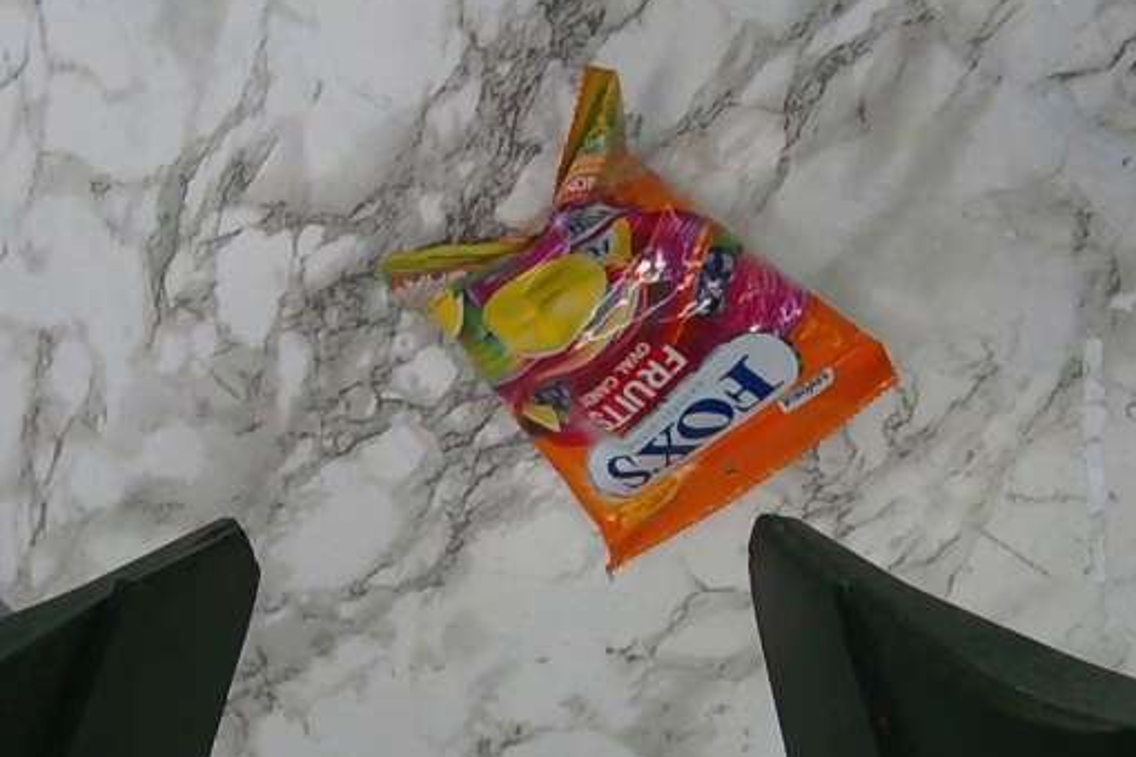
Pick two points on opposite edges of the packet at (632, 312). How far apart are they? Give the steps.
Actual size ≈ 10.6 cm
Endpoints: (512, 409), (730, 235)
Size in pixels = √((730 − 512)² + (409 − 235)²) = 279 px
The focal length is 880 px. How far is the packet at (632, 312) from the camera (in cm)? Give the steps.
Distance from the camera = focal length × actual size / size in pixels = 880 × 10.6 / 279 = 33.4 cm
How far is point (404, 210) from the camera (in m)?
0.372
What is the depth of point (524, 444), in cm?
37.8
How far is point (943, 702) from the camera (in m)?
0.081
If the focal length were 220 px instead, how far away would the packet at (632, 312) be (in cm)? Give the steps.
Distance from the camera = focal length × actual size / size in pixels = 220 × 10.6 / 279 = 8.4 cm
